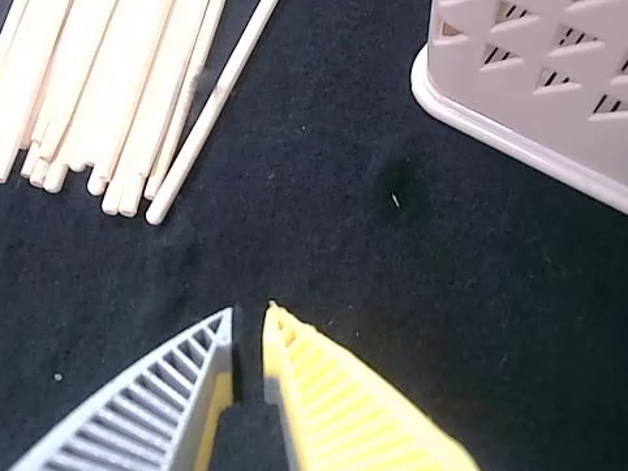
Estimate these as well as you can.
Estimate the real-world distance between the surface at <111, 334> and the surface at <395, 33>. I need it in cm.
Close to 13.6 cm.
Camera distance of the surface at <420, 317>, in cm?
17.0 cm, roughly.
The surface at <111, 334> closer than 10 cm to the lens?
No.
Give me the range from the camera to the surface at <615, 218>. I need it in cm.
Its depth is about 17.7 cm.
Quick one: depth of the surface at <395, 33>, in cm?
The surface at <395, 33> sits about 20.5 cm away.
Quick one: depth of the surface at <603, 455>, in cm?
It's about 15.5 cm away.
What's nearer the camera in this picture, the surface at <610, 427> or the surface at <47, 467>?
That's the surface at <47, 467>.
